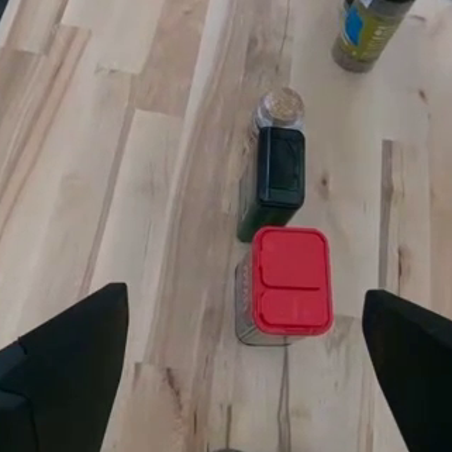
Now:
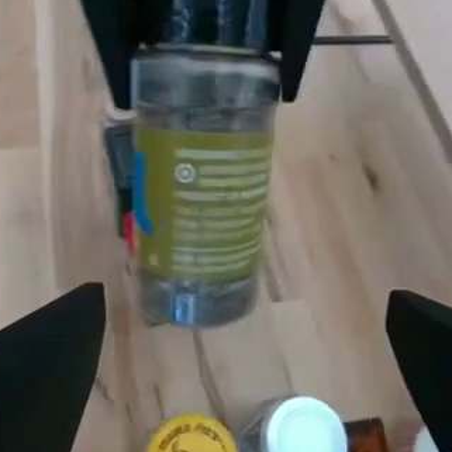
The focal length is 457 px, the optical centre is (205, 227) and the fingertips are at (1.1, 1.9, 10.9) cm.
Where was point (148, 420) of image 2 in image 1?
[212, 441]
